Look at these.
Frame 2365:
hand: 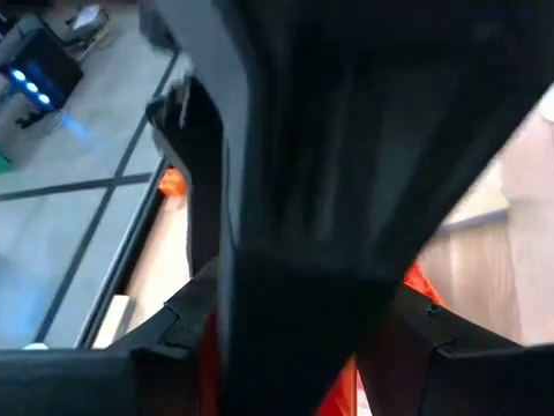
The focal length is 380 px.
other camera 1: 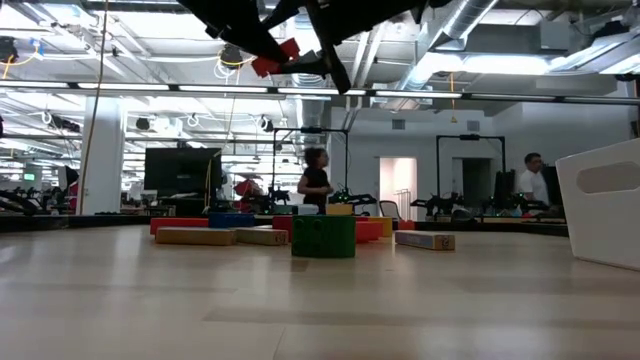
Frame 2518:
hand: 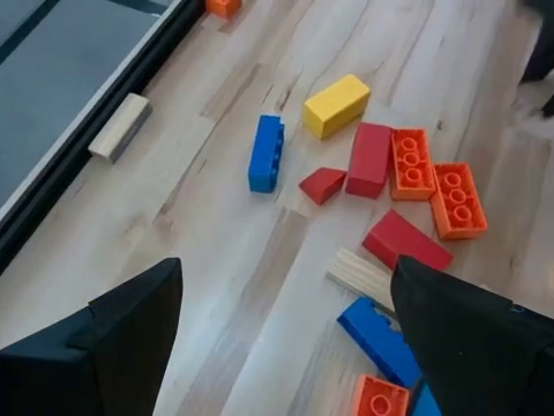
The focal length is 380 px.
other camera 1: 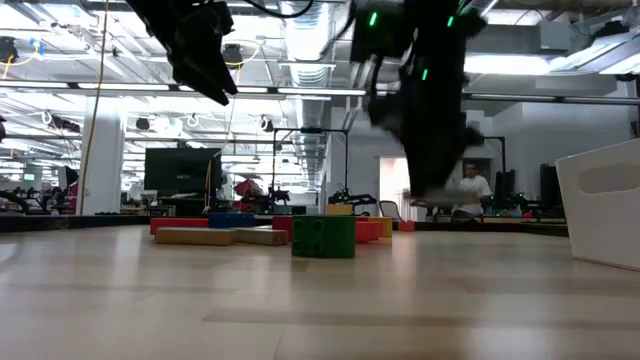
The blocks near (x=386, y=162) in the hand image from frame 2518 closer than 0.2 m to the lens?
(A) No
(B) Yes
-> (A)
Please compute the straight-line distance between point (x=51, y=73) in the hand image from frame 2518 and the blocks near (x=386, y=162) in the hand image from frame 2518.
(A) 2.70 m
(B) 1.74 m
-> (B)
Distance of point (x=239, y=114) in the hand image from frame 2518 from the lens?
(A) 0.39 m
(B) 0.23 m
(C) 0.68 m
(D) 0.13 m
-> (A)
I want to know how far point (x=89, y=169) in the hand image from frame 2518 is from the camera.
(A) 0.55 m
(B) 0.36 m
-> (B)
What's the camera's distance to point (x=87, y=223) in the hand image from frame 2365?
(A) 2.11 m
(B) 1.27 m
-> (A)
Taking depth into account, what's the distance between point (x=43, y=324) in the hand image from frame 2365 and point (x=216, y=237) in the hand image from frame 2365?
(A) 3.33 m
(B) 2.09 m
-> (B)
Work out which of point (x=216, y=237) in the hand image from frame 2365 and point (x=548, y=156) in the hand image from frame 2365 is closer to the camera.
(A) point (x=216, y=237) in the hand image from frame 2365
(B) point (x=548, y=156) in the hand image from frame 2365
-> (A)
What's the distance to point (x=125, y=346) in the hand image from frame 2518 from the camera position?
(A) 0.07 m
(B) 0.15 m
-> (A)
